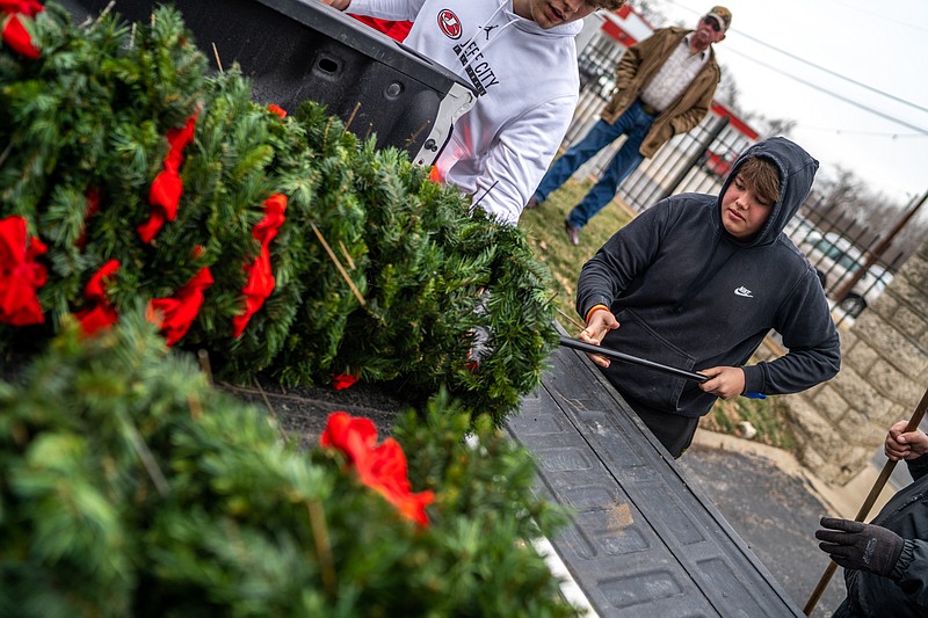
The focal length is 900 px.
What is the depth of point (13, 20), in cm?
119.5
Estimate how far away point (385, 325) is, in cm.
154.5
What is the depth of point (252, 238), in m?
1.347
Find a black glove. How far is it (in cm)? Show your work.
Position in the image: (860, 545)
Endpoints: (816, 532), (898, 557)
Size in the image = sqrt((898 - 816)^2 + (557 - 532)^2) = 86 px
True size: about 22.8 cm
Depth = focal length * true size / size in the image = 900 * 22.8 / 86 = 238.6 cm
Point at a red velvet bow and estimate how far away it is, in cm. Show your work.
Position in the image: (261, 262)
Endpoints: (239, 336), (278, 194)
Size in the image = sqrt((278 - 239)^2 + (336 - 194)^2) = 147 px
True size: about 22.4 cm
Depth = focal length * true size / size in the image = 900 * 22.4 / 147 = 137.1 cm
